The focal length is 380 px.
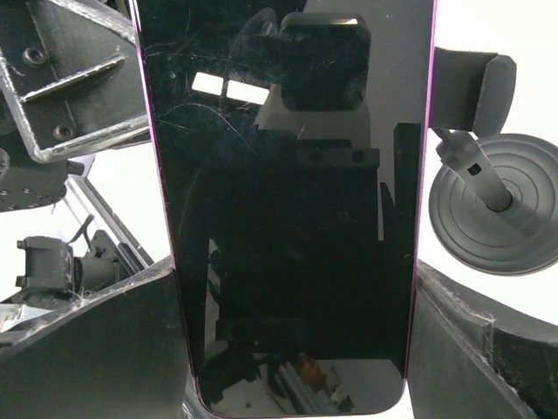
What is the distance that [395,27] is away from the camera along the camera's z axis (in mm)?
84

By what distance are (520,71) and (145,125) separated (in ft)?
0.992

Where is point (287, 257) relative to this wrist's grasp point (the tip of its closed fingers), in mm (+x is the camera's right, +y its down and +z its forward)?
(-6, -4, -43)

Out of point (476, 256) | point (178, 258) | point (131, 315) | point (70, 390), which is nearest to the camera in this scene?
point (70, 390)

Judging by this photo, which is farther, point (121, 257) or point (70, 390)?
point (121, 257)

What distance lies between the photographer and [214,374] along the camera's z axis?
119 mm

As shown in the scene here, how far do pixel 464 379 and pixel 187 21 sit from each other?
100mm

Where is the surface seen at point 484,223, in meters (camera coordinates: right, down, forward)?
(0.161, 0.011, 0.283)

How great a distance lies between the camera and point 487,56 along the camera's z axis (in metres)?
0.111

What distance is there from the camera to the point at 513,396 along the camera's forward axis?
6.0 centimetres

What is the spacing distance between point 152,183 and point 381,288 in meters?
0.545

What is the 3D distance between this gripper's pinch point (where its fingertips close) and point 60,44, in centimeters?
12.3

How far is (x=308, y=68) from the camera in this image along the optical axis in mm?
89

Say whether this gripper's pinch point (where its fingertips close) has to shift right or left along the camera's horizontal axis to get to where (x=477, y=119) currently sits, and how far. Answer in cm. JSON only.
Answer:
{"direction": "right", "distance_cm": 5.6}

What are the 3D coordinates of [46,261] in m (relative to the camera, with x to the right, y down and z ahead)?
(-0.298, 0.067, 0.503)

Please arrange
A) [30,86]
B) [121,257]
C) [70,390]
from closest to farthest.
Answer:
[70,390] → [30,86] → [121,257]

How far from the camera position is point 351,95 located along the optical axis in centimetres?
9.1

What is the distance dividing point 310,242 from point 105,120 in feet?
0.323

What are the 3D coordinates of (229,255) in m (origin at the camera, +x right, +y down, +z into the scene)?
(-0.014, 0.013, 0.107)

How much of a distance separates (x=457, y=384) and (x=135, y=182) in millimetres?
621

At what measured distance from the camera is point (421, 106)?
0.295ft

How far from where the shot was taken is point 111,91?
5.63 inches

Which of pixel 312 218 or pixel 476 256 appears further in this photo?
pixel 476 256

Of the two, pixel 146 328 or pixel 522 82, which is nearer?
pixel 146 328

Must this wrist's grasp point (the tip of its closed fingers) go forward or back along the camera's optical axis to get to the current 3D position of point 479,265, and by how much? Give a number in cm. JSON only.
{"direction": "forward", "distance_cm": 13.4}

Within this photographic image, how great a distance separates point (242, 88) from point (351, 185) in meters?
0.037

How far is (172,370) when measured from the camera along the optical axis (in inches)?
4.14
